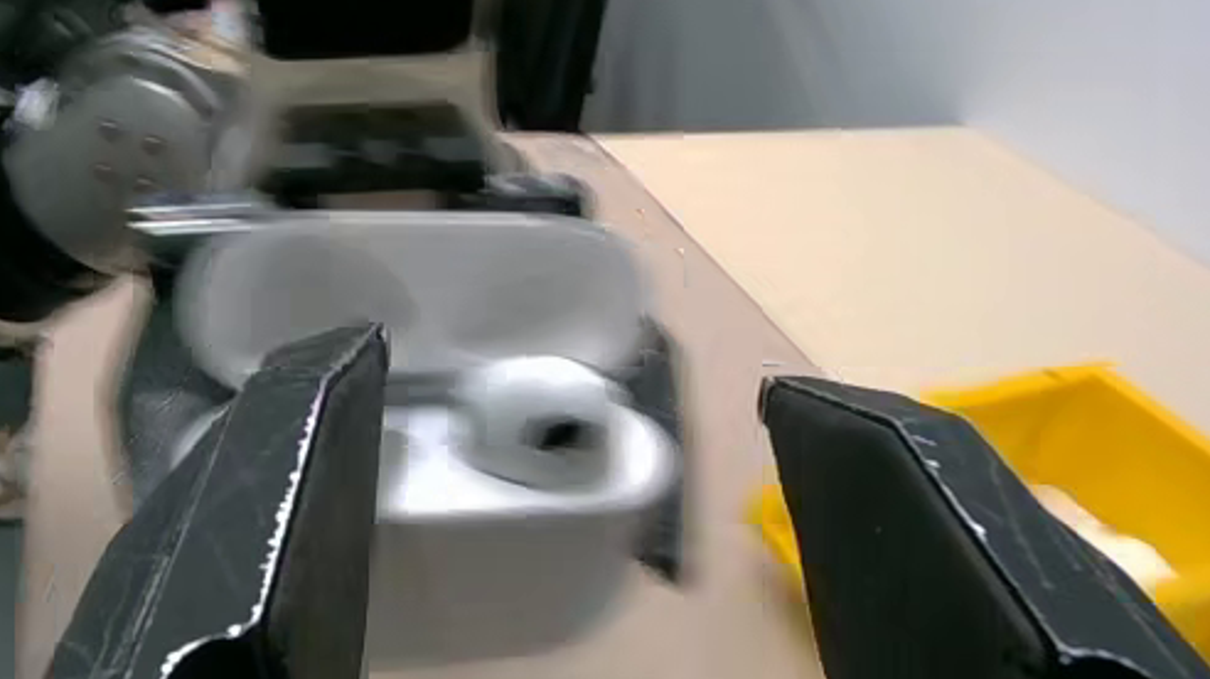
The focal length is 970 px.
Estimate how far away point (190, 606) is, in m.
0.058
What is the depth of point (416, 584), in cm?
11.1
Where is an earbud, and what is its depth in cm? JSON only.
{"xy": [534, 412], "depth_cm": 10.7}
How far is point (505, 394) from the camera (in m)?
0.107
